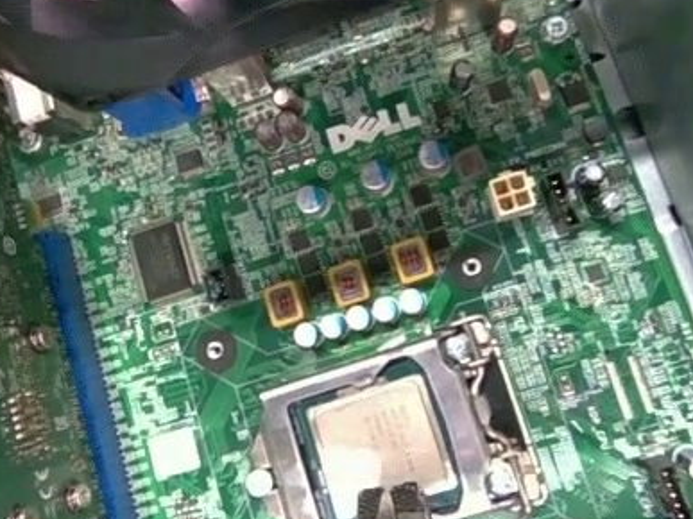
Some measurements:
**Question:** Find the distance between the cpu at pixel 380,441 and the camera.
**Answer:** 18.8 centimetres

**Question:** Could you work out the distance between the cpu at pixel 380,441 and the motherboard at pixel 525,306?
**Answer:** 5.3 centimetres

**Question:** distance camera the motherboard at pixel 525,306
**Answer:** 19.2 centimetres

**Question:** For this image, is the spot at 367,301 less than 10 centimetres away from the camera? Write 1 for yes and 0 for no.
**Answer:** 0

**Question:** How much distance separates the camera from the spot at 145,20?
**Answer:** 14.5 centimetres

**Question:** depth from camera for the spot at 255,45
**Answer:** 15.7 centimetres

